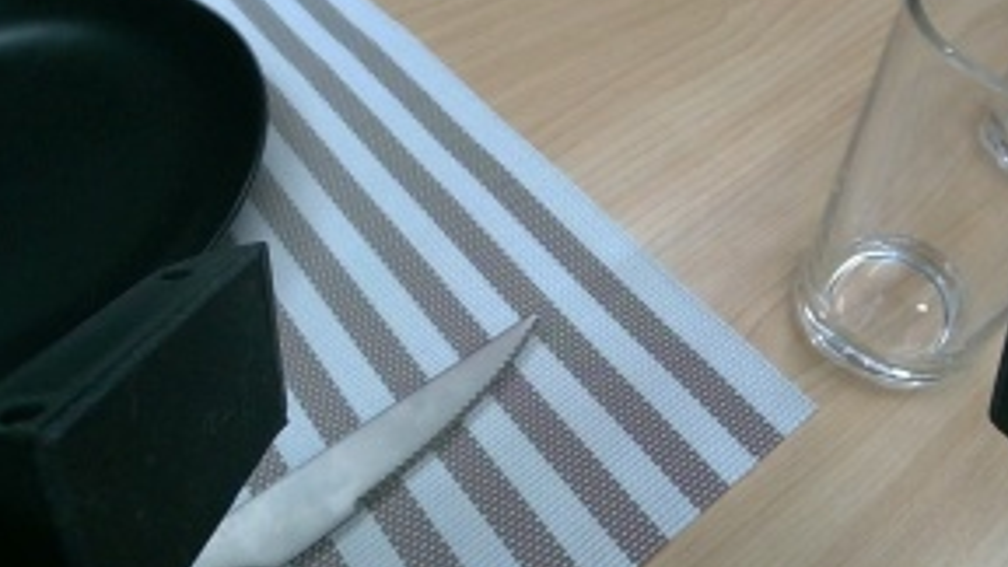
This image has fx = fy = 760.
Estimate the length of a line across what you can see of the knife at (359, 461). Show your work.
Physical size: about 1.6 cm
Opposite edges: (343, 437), (374, 484)
Apparent size = sqrt((374 - 343)^2 + (484 - 437)^2) = 56 px
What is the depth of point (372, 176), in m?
0.28
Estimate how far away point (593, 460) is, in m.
0.21
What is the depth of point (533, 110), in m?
0.30
